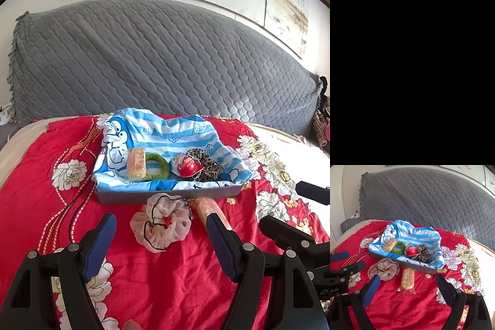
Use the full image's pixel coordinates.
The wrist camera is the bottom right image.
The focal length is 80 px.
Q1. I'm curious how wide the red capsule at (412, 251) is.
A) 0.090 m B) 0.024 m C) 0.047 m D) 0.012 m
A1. C) 0.047 m

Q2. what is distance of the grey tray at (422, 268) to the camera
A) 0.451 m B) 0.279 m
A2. B) 0.279 m

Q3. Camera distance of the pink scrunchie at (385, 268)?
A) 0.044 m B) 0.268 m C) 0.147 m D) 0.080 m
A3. B) 0.268 m

